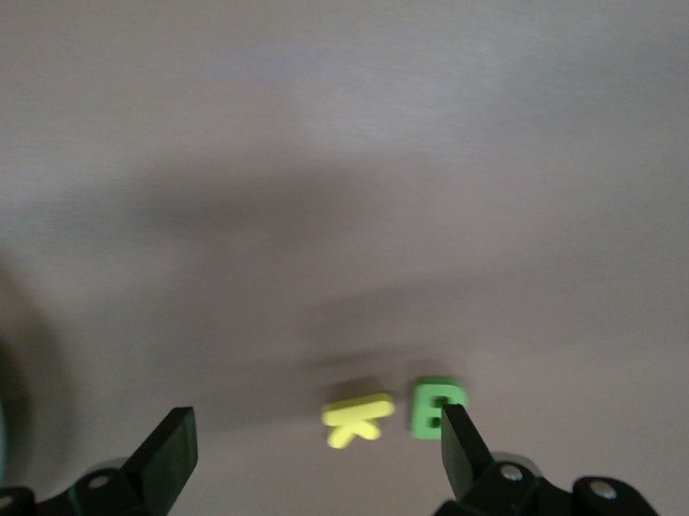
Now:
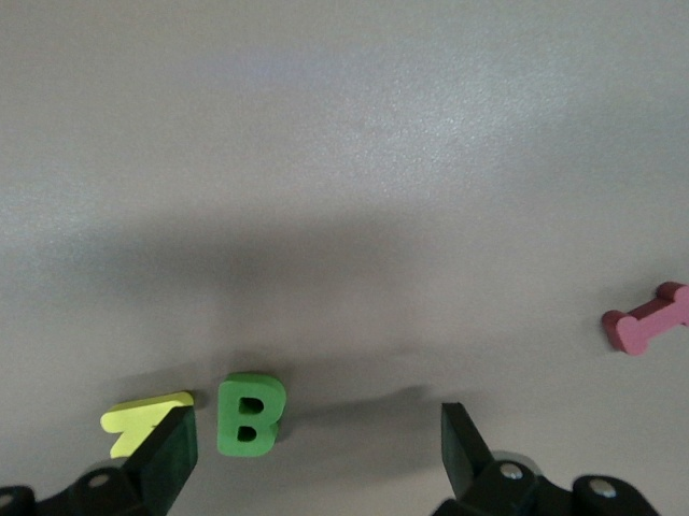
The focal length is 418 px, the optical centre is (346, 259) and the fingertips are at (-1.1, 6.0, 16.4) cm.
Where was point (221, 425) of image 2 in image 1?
[417, 416]
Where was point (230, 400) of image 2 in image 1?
[426, 397]
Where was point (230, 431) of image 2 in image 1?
[423, 421]
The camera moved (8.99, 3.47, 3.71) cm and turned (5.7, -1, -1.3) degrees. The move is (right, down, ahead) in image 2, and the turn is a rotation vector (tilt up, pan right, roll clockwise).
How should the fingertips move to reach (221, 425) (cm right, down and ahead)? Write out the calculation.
Match in image 1: (417, 416)
Lens distortion: small
Corrected for the turn = (417, 416) rotated by (-5.7, 1, 1.3) degrees = (424, 468)
Shift in x = 424 - 221 = 203 px
Pixels from centre = 424 - 346 = 78 px
Depth = (focal length × move right - pixels from centre × move ahead) / shift = (418 × 8.99 - 78 × 3.71) / 203 = (3757.82 - 289.38) / 203 = 3468.44 / 203 = 17.1 cm
Right of the camera = (x - centre x) × depth / focal length = (221 - 346) × 17.1 / 418 = -5.1 cm
Down from the camera = (y - centre y) × depth / focal length = (425 - 259) × 17.1 / 418 = 6.8 cm
From the fingertips = (right, down, depth) - fingertips = (-5.1, 6.8, 17.1) - (-1.1, 6.0, 16.4) = (-4.0, 0.8, 0.7) cm
Would closing now pinch that exact spot? maybe
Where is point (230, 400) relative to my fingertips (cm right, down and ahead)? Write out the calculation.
Match in image 1: (426, 397)
Lens distortion: small
Corrected for the turn = (426, 397) rotated by (-5.7, 1, 1.3) degrees = (433, 447)
Shift in x = 433 - 230 = 203 px
Pixels from centre = 433 - 346 = 87 px
Depth = (focal length × move right - pixels from centre × move ahead) / shift = (418 × 8.99 - 87 × 3.71) / 203 = (3757.82 - 322.77) / 203 = 3435.05 / 203 = 16.9 cm
Right of the camera = (x - centre x) × depth / focal length = (230 - 346) × 16.9 / 418 = -4.7 cm
Down from the camera = (y - centre y) × depth / focal length = (400 - 259) × 16.9 / 418 = 5.7 cm
From the fingertips = (right, down, depth) - fingertips = (-4.7, 5.7, 16.9) - (-1.1, 6.0, 16.4) = (-3.6, -0.3, 0.5) cm
Would closing now pinch that exact spot? maybe
